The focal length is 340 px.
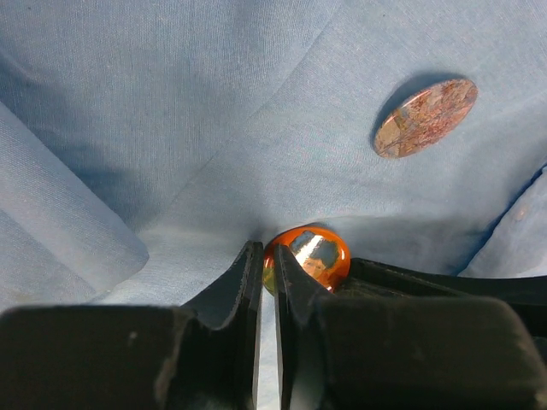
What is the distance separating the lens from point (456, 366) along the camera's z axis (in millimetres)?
30

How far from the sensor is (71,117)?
9.5 centimetres

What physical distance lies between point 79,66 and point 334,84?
0.255 feet

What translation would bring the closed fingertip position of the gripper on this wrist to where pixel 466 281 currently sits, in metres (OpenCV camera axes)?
(0.097, 0.018, 0.013)

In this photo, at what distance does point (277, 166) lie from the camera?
12.8 cm

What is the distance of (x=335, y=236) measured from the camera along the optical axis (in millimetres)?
156

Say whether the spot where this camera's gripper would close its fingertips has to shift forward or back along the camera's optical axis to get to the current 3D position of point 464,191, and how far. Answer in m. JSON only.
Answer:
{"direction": "forward", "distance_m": 0.031}

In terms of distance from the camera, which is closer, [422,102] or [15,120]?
[15,120]

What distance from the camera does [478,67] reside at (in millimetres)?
133

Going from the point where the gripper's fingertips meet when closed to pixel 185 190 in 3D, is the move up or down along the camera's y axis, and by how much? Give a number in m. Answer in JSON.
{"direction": "up", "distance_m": 0.024}

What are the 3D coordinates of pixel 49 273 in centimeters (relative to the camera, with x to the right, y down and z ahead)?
(-7.1, 2.1, 10.5)

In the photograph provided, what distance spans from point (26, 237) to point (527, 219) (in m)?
0.258

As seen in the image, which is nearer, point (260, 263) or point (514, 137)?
point (260, 263)

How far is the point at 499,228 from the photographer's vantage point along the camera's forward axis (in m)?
0.205

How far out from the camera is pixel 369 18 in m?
0.104

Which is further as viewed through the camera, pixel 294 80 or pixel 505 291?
pixel 505 291

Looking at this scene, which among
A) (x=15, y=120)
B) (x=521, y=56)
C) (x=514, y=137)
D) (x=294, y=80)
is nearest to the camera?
(x=15, y=120)

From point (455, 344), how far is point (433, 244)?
18.1 centimetres

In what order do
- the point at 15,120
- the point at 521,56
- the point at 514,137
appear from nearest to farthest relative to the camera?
the point at 15,120 → the point at 521,56 → the point at 514,137

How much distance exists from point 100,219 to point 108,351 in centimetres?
8.3

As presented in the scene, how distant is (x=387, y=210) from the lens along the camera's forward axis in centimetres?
16.6

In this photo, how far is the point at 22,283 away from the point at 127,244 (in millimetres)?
32

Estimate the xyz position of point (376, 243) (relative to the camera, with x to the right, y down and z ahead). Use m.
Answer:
(0.053, 0.019, 0.176)

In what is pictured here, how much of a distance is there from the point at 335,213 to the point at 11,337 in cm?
13.3

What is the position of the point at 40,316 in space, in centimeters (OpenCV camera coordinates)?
(-2.3, 1.1, 3.3)

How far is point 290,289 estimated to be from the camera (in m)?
0.088

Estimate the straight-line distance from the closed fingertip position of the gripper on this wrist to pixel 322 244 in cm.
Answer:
2.6
